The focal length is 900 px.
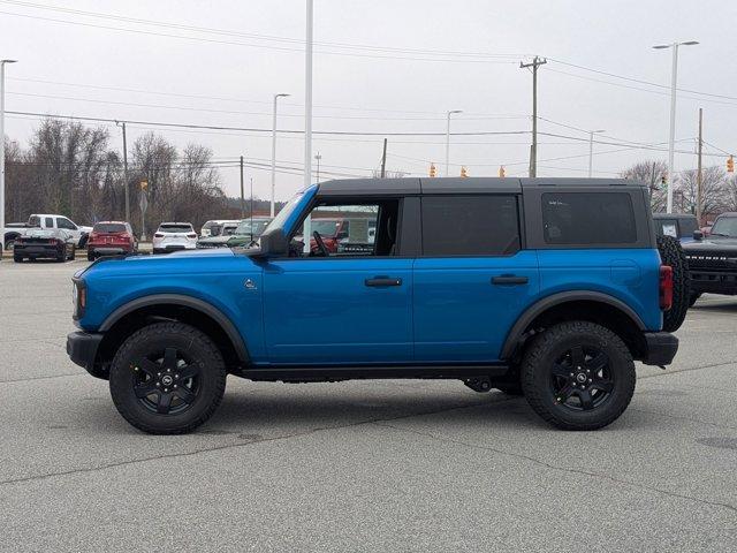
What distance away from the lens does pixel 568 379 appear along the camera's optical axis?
273 inches

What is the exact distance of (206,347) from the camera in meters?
6.68

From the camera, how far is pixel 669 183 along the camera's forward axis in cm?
3700

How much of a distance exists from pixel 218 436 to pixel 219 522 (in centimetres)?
204

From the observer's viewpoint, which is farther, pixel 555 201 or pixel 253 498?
pixel 555 201

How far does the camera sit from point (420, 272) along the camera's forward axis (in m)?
6.77

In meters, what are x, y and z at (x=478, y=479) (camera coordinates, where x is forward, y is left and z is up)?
(5.57, -0.68, -1.26)

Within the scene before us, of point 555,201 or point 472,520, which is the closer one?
point 472,520

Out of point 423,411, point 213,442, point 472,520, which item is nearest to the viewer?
point 472,520

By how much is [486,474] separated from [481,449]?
2.15 feet

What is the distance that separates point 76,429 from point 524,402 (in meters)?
3.88

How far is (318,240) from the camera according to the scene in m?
7.15

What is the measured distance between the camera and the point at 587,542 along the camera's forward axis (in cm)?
445

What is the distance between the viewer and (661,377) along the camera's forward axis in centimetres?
952

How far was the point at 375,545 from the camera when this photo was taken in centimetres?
437

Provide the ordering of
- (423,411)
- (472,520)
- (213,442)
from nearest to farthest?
(472,520)
(213,442)
(423,411)

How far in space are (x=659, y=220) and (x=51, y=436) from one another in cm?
1671

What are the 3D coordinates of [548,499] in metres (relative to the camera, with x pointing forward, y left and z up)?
(5.15, -1.04, -1.28)

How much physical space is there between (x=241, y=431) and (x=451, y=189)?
8.12ft

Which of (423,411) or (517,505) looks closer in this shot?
(517,505)

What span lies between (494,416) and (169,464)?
2889mm

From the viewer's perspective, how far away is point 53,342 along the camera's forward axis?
11.7 metres

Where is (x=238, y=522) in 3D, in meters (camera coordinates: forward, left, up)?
(4.71, 0.68, -1.29)
